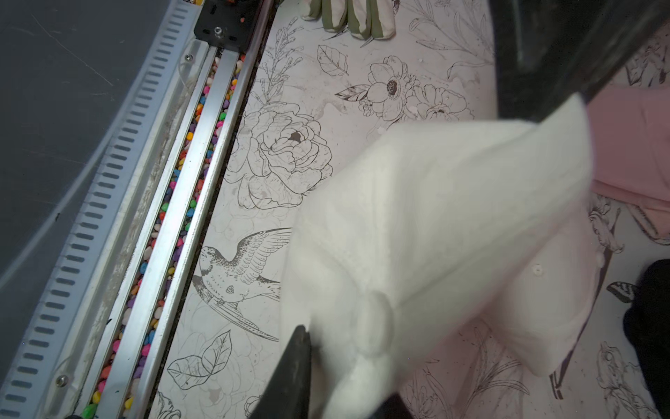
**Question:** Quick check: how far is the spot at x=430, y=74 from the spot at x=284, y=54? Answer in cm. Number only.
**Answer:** 21.1

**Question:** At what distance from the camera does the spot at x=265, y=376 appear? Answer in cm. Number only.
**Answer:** 24.4

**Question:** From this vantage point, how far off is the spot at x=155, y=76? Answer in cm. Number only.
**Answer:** 30.1

